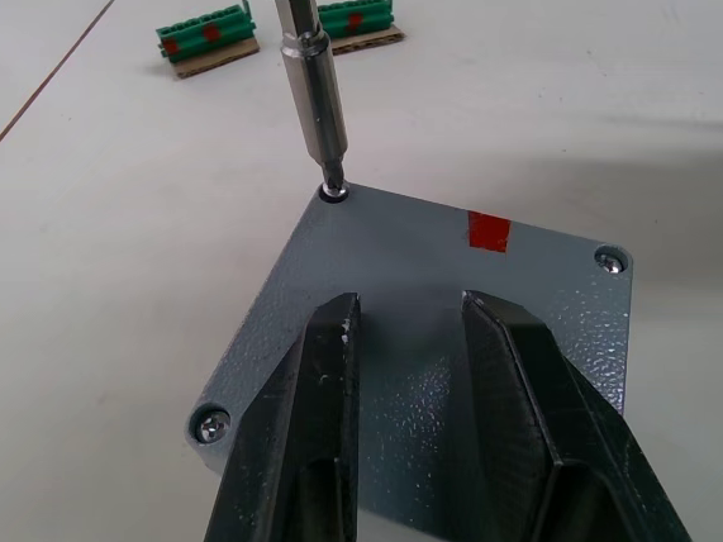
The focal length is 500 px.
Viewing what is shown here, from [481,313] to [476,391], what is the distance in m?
0.014

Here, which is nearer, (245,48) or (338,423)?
(338,423)

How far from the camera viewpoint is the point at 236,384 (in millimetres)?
96

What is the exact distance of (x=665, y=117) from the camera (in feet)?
0.724

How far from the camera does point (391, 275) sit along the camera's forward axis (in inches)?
4.33

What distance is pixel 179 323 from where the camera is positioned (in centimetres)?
17.0

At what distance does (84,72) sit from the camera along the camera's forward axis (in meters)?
0.266

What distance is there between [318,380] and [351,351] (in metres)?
0.011

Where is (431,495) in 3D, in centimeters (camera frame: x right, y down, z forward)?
(1.2, 3.8, 8.3)

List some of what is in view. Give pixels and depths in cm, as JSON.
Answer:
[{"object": "box", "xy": [402, 441], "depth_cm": 8.8}, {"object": "lid", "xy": [451, 347], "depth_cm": 9.9}]

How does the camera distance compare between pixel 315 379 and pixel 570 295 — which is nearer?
pixel 315 379

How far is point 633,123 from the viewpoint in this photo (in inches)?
8.62

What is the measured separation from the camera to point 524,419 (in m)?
0.065

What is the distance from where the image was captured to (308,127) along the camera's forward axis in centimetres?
10.2

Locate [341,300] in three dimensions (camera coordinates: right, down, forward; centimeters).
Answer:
(-0.4, 0.6, 9.7)

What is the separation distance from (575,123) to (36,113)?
26.0 centimetres

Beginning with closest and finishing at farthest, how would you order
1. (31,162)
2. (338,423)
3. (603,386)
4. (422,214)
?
1. (338,423)
2. (603,386)
3. (422,214)
4. (31,162)

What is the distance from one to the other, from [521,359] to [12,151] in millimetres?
253
